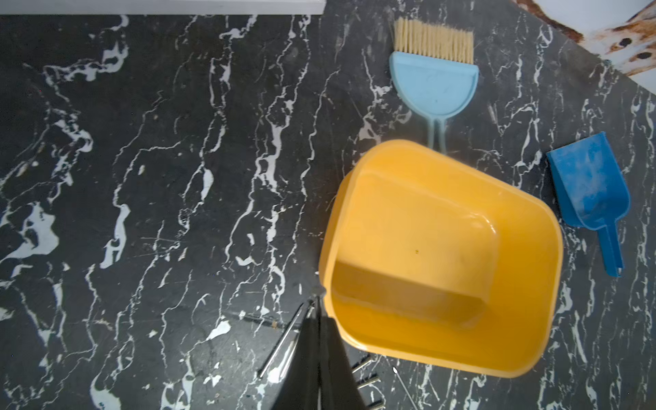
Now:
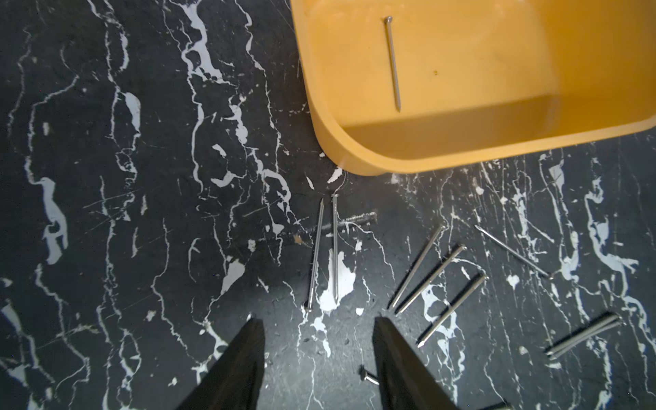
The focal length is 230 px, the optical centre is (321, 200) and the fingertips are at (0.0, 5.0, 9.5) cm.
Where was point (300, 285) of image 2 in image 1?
[261, 357]
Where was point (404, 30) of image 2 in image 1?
[410, 215]
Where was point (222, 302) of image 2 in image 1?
[204, 345]
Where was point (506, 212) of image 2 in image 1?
[418, 366]
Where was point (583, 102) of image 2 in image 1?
[494, 321]
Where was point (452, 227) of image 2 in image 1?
[378, 361]
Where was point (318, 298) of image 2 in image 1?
[269, 371]
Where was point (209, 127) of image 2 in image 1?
[251, 219]
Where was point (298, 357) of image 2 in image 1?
[237, 406]
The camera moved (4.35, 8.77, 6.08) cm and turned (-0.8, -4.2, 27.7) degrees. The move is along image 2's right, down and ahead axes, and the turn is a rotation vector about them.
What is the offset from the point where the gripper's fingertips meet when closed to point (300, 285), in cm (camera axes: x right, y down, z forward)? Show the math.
Same point in image 1: (261, 357)
Lens distortion: small, but non-square pixels can throw off triangulation
Estimated depth ≈ 16.1 cm
Right of the camera ≈ -1.5 cm
Down from the camera ≈ 5.5 cm
From the fingertips = (right, down, depth) − fingertips = (-1.5, 5.5, 16.1) − (0.0, 5.0, 9.5) = (-1.5, 0.5, 6.6) cm
Would the fingertips close on that exact spot? no
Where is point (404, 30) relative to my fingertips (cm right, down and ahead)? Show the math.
Same point in image 1: (410, 215)
Lens distortion: small, but non-square pixels can throw off triangulation
Estimated depth ≈ 18.6 cm
Right of the camera ≈ 6.8 cm
Down from the camera ≈ -12.9 cm
From the fingertips = (right, down, depth) − fingertips = (6.8, -12.9, 18.6) − (0.0, 5.0, 9.5) = (6.8, -17.9, 9.1) cm
Would the fingertips close on that exact spot? no
